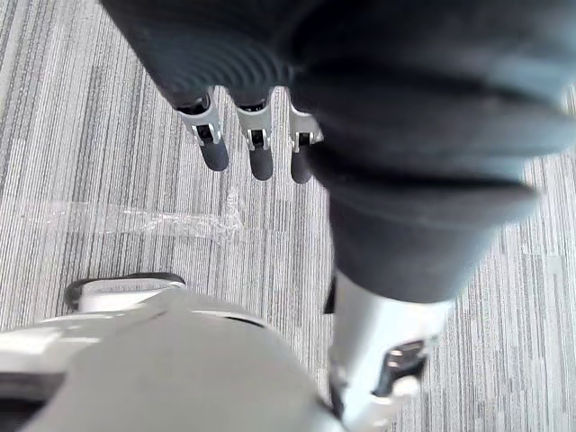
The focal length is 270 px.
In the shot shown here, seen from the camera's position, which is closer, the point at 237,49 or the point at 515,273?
the point at 237,49

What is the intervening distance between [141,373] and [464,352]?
1.003 m

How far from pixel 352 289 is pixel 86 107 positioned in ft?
2.133

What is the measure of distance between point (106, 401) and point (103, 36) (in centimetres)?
69.6

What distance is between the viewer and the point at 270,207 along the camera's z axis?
0.639 m

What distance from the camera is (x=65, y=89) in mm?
509

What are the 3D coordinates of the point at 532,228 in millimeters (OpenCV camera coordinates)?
(976, 19, 1129)

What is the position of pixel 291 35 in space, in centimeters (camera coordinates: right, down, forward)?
(-0.1, -3.2, 4.7)

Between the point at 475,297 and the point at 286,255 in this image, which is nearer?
the point at 286,255

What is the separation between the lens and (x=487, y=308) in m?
0.931

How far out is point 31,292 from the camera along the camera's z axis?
46.0 cm

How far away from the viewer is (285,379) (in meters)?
0.139

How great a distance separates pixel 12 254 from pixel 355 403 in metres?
0.610

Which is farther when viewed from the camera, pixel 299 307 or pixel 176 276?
pixel 299 307

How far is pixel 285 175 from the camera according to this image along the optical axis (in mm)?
664

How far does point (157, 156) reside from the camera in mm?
556

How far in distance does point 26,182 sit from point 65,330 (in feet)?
1.533

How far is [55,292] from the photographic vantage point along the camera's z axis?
47.2cm

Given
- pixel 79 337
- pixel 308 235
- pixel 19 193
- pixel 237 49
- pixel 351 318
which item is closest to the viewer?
pixel 237 49

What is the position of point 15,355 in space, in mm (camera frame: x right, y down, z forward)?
(-148, 70, 141)

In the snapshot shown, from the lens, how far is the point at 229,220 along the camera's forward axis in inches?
23.50

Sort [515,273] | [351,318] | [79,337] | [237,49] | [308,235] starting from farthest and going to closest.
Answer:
[515,273], [308,235], [79,337], [351,318], [237,49]

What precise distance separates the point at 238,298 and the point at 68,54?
1.899 feet
